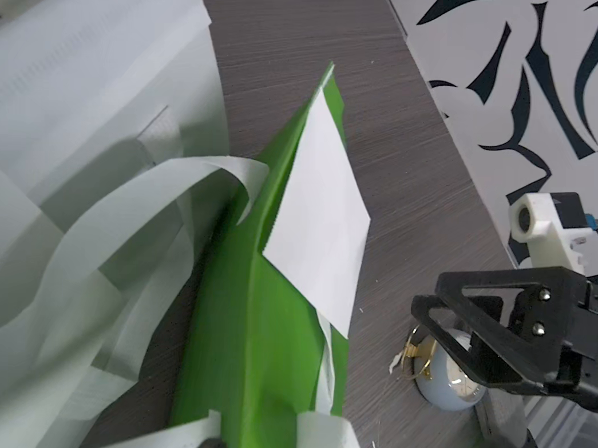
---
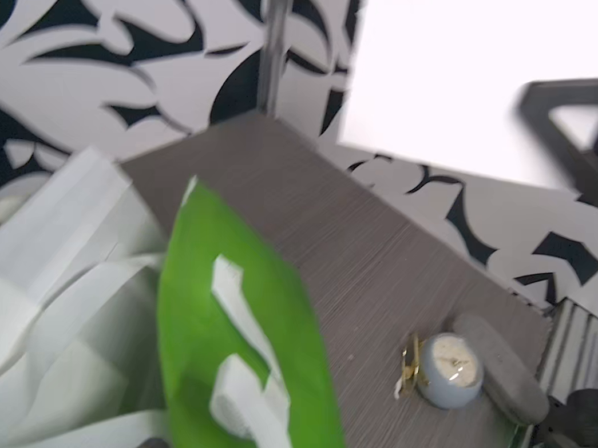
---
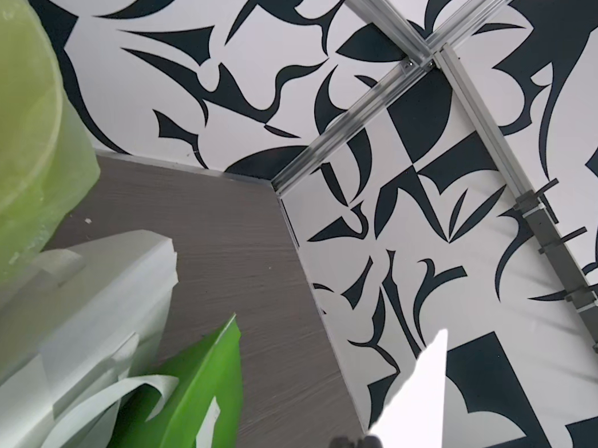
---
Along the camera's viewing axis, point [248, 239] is 30 inches out.
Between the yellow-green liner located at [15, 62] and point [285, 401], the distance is 21 inches.
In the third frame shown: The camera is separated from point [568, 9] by 23 inches.
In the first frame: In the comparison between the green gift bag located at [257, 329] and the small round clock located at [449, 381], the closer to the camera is the green gift bag.
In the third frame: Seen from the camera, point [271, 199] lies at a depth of 35 inches.
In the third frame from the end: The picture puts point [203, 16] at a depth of 8 inches.
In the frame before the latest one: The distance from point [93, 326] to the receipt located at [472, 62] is 10 inches.
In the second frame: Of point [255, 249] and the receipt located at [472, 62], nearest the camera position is the receipt located at [472, 62].
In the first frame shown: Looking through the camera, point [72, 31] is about 6 inches away.
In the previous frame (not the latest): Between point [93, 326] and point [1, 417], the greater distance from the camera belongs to point [93, 326].
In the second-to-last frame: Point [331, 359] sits 20 inches from the camera.
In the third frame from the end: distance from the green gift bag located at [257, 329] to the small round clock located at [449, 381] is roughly 14 inches
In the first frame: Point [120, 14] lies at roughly 6 inches from the camera.
